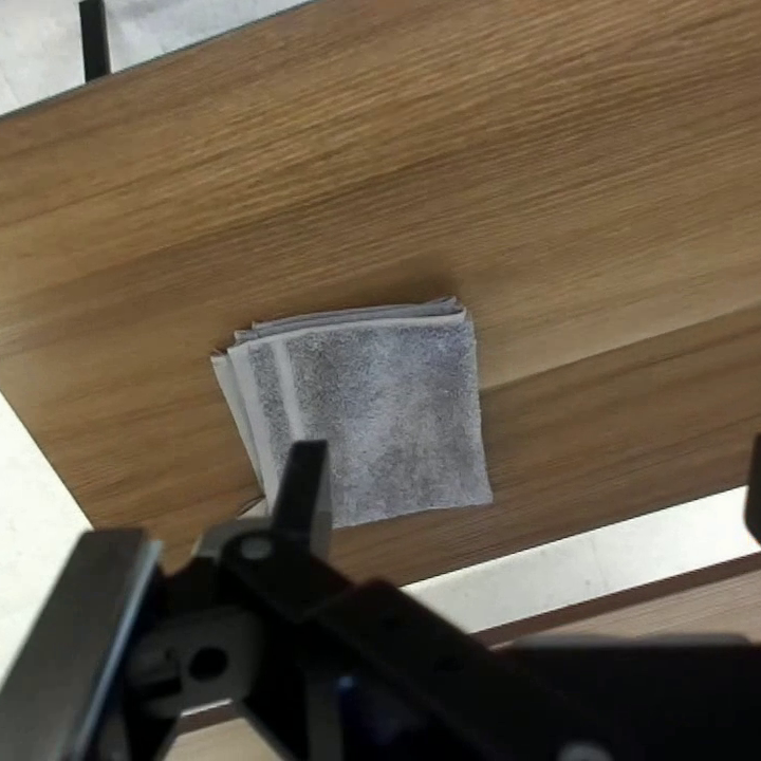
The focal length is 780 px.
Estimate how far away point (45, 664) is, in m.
0.090
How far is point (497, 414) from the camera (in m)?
0.582
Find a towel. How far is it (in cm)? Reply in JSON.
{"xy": [391, 412], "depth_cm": 53.2}
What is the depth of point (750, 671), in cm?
9.1
